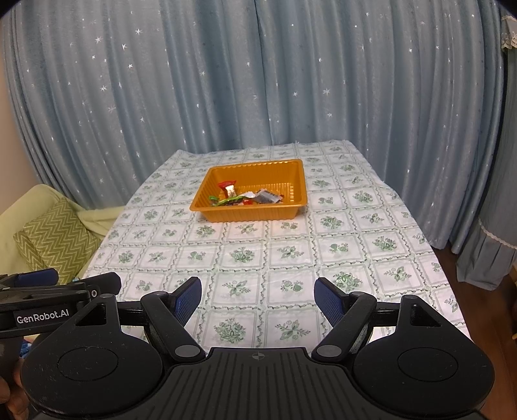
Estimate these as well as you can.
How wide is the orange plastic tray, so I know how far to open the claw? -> Around 279 millimetres, I'd say.
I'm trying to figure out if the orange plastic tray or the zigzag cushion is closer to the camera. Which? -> It's the orange plastic tray.
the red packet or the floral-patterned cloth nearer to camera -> The floral-patterned cloth sits closer.
